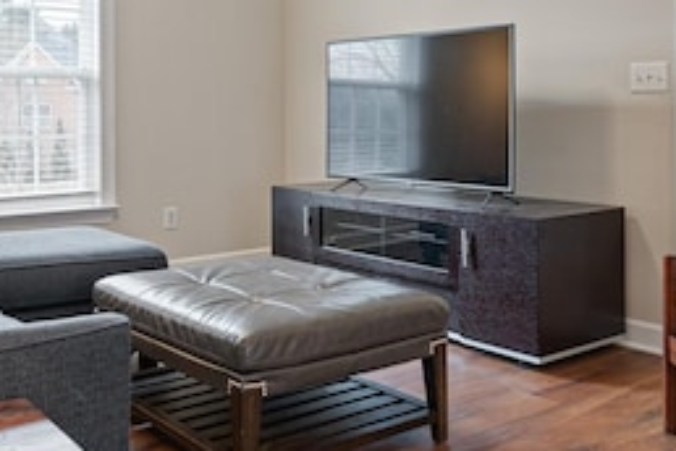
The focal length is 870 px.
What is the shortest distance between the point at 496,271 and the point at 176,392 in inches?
53.8

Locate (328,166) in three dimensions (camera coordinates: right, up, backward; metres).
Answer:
(-0.05, 0.33, -4.72)

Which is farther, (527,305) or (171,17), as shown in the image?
(171,17)

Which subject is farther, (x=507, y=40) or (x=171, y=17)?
(x=171, y=17)

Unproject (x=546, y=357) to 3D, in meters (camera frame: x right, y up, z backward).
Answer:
(0.81, -0.50, -3.55)

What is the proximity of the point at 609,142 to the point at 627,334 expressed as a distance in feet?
2.69

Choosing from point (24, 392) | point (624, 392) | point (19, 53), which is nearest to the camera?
point (24, 392)

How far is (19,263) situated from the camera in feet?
10.6

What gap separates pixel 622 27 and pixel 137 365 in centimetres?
245

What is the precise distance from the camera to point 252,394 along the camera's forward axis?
2.40 metres

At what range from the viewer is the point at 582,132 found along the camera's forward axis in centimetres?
394

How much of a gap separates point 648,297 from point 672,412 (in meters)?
0.96

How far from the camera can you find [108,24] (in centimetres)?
475

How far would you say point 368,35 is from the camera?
497 cm

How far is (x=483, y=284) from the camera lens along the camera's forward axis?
368cm

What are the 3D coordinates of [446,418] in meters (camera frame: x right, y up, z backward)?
(0.34, -0.60, -2.90)

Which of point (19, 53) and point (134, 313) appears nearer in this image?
point (134, 313)

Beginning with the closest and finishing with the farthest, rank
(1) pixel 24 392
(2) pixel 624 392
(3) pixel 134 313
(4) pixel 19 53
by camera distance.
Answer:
(1) pixel 24 392
(3) pixel 134 313
(2) pixel 624 392
(4) pixel 19 53

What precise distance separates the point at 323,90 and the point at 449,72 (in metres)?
1.56

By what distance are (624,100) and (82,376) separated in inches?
108

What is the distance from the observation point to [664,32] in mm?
3575

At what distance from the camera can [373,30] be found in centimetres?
492

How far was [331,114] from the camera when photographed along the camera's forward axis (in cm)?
463
